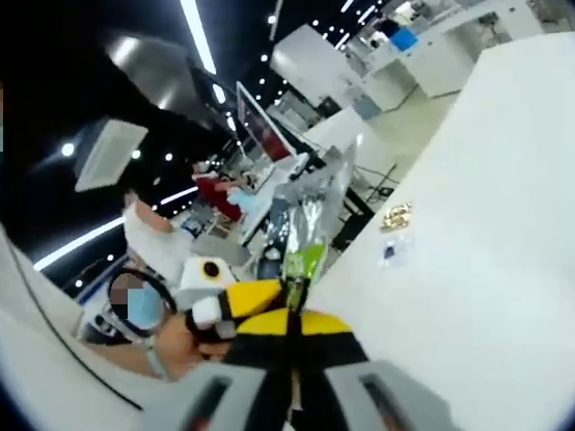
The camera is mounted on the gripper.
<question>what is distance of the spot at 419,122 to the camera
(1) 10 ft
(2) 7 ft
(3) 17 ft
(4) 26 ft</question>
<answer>2</answer>
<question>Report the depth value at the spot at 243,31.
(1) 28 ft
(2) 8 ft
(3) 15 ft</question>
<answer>2</answer>
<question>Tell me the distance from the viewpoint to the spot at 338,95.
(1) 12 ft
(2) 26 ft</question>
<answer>1</answer>
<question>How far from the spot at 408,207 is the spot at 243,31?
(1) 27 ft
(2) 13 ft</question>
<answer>2</answer>
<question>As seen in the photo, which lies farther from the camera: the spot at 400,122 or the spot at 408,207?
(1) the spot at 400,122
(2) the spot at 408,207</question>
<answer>1</answer>
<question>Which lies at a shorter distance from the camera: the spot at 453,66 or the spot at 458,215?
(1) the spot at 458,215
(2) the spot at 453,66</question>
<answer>1</answer>
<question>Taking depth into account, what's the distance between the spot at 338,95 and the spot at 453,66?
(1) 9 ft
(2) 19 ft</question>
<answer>1</answer>
